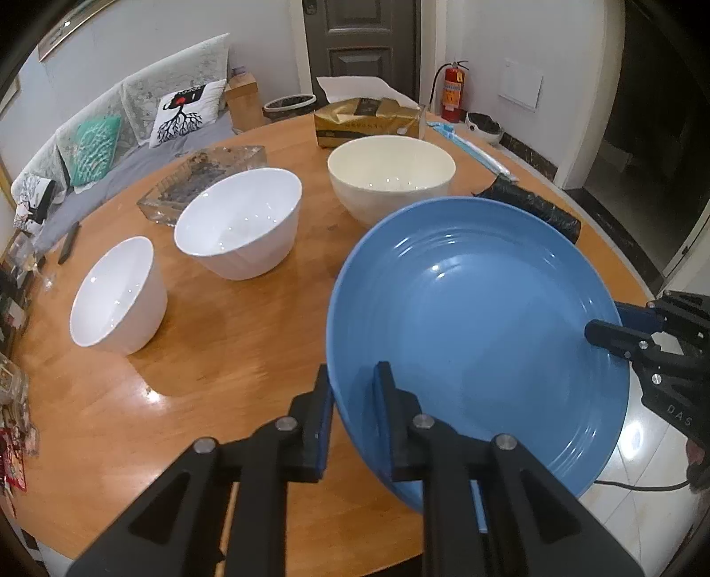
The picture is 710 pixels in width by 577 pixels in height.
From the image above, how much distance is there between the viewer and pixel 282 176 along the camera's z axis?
0.754 feet

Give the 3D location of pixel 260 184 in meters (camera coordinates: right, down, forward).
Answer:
(-0.093, -0.115, 0.242)

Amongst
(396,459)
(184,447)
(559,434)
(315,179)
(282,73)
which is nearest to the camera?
(396,459)

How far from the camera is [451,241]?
17.4 centimetres

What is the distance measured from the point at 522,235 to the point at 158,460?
1.077 ft

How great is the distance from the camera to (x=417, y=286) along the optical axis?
0.541 ft

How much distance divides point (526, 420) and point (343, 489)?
0.118 metres

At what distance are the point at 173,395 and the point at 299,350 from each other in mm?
115

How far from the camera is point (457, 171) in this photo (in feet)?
1.083

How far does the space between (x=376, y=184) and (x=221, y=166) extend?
258 mm

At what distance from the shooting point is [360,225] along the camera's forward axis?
26.9cm

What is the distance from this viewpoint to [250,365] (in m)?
0.190

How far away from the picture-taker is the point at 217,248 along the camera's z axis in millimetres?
239

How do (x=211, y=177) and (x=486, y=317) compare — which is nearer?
(x=486, y=317)

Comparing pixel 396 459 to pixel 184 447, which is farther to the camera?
pixel 184 447

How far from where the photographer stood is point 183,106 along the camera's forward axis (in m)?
0.866

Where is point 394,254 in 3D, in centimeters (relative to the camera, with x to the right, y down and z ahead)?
(2.5, -2.8, 16.2)

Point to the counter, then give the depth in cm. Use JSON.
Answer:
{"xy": [231, 355], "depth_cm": 19.5}
